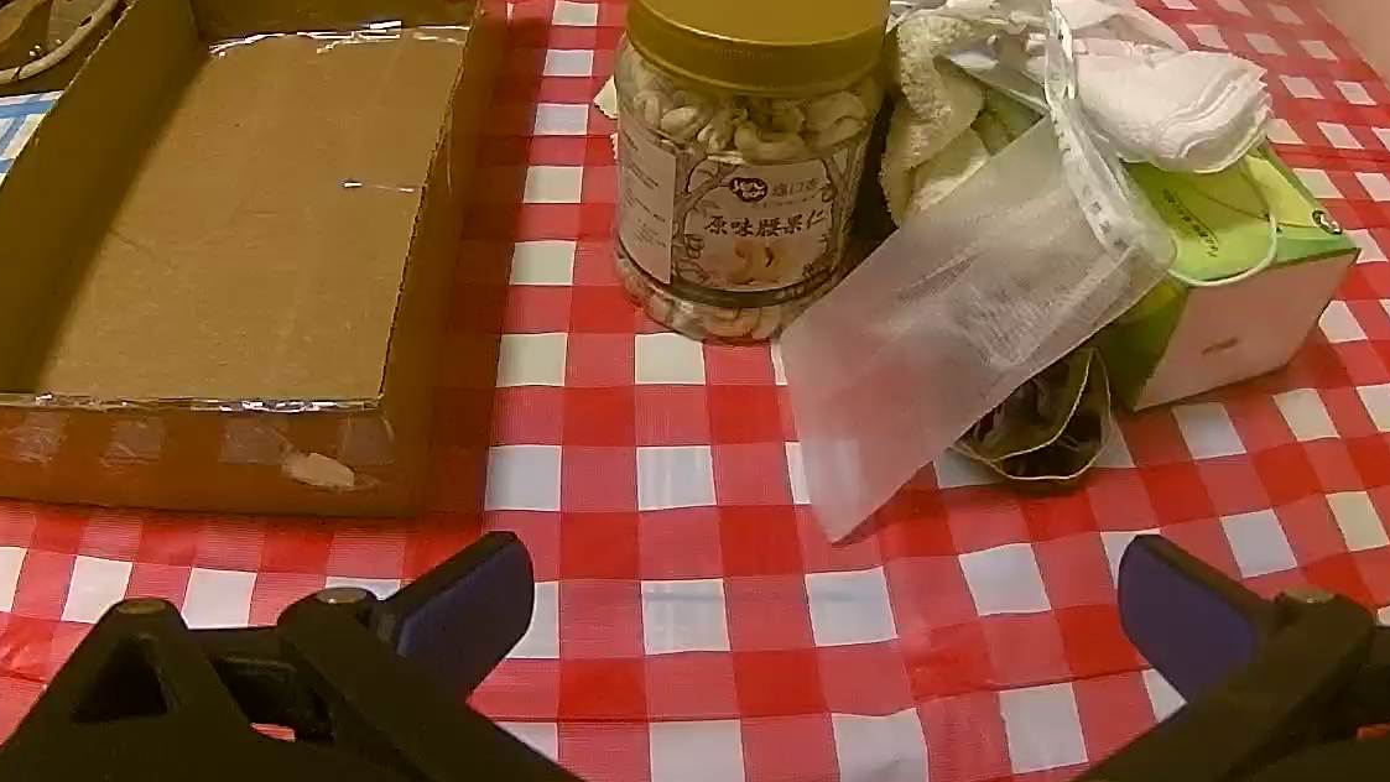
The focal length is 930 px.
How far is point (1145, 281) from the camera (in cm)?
29.0
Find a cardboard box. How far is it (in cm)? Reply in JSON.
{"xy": [194, 302], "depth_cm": 34.3}
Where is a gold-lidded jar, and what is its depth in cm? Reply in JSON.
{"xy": [751, 51], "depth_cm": 28.7}
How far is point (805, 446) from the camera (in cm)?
34.3
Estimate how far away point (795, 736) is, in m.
0.27
